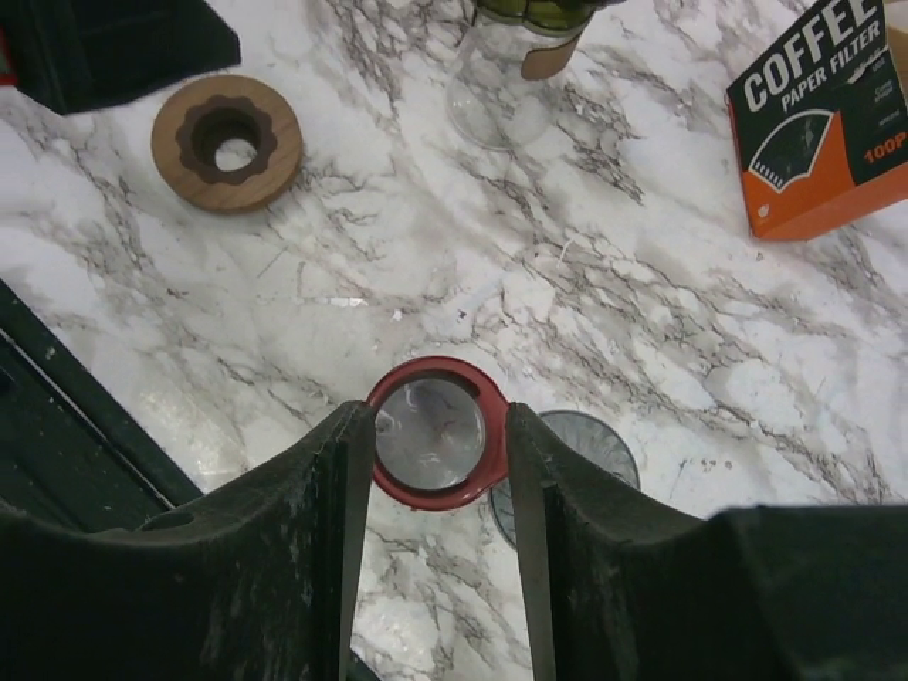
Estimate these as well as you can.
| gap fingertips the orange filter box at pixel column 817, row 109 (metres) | 0.382 |
